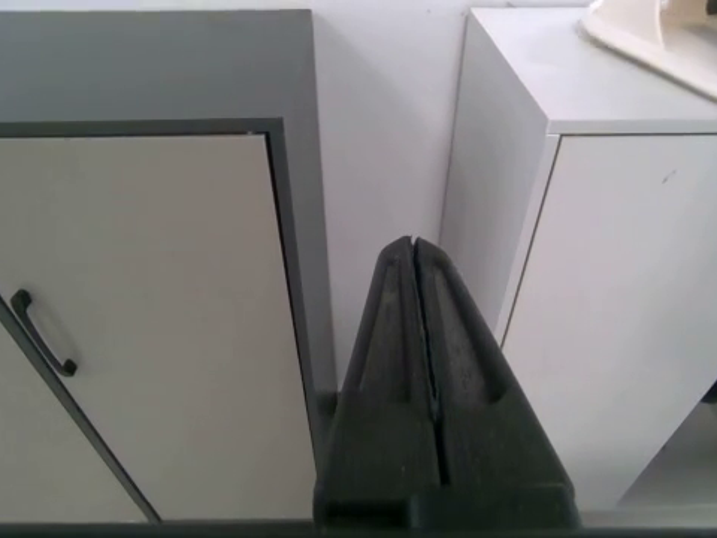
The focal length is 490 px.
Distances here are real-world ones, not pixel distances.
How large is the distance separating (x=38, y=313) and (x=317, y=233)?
0.288 meters

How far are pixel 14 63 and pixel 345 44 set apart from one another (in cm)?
31.9

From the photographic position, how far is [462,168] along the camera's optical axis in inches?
22.32

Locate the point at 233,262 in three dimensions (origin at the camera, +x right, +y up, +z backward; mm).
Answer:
(-101, 5, -396)

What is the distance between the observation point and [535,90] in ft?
1.145

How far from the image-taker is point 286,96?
34.2 centimetres

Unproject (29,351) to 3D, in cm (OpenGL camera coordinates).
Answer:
(-31.0, -7.8, -46.2)

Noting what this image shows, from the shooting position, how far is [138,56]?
1.337ft

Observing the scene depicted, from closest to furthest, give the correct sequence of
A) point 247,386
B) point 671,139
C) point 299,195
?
point 671,139
point 299,195
point 247,386

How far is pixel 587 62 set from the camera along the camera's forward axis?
0.391m

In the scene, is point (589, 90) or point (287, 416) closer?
point (589, 90)

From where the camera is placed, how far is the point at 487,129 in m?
0.456

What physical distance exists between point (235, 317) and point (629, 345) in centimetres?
38.2

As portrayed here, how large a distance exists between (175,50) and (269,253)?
0.637ft

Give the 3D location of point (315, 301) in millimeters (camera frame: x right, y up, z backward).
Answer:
(-47, -37, -546)

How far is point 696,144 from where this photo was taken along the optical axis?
12.82 inches

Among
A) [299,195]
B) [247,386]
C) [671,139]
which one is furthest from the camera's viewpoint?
[247,386]

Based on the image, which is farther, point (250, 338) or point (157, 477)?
point (157, 477)

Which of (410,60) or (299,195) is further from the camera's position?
(410,60)

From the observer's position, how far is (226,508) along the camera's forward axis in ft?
2.310

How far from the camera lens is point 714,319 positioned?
0.443m

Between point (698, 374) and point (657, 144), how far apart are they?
1.018ft

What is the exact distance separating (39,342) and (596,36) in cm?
56.3
